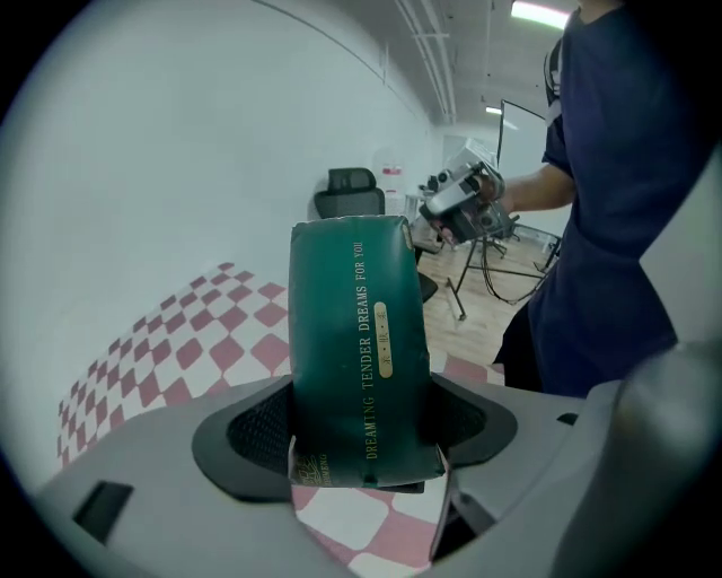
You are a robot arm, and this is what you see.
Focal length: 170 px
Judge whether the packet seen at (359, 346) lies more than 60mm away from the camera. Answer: Yes.
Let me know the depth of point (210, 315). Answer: 381mm.
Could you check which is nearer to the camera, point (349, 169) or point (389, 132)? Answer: Point (349, 169).
